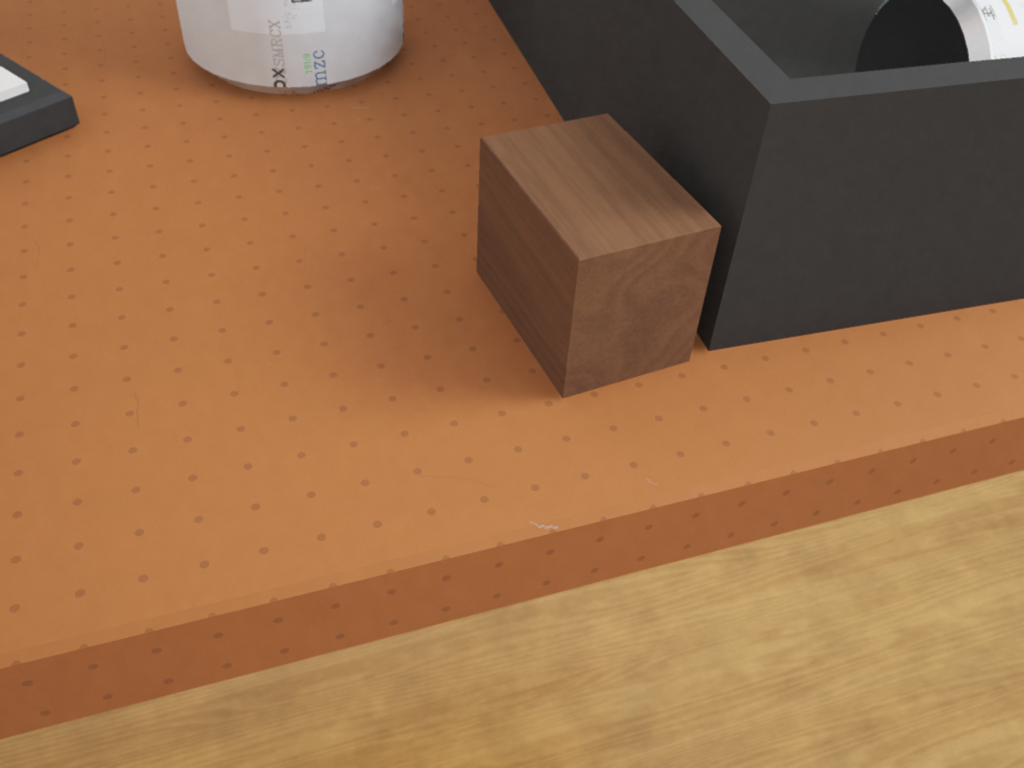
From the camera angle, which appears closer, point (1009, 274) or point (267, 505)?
point (267, 505)

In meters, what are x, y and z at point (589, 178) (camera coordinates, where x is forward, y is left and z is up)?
(0.248, -0.020, 0.052)

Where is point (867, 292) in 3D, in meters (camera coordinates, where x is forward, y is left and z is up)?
(0.273, -0.099, 0.026)

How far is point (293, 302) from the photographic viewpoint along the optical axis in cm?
27.8

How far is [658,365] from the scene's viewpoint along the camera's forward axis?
26.3cm

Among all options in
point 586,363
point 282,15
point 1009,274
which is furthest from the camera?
point 282,15

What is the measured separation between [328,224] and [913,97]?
0.560 ft

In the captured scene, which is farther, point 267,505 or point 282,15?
point 282,15

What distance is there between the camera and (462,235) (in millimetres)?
305

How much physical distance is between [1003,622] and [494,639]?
68.5 cm

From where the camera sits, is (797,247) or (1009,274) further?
(1009,274)

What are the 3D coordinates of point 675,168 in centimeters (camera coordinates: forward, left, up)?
(27.3, -4.6, 6.0)

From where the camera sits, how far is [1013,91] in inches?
9.33

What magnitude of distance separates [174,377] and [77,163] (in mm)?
114

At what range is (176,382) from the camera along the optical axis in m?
0.25

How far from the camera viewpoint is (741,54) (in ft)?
0.78

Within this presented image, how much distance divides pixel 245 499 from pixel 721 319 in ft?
0.43

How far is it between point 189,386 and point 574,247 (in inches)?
4.17

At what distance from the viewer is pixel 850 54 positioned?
0.40 meters

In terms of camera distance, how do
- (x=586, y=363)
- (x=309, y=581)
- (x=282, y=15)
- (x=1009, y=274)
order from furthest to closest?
(x=282, y=15)
(x=1009, y=274)
(x=586, y=363)
(x=309, y=581)

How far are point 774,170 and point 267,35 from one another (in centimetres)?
19.7

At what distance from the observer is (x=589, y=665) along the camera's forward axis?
1.24 m

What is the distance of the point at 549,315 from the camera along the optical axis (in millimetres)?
248
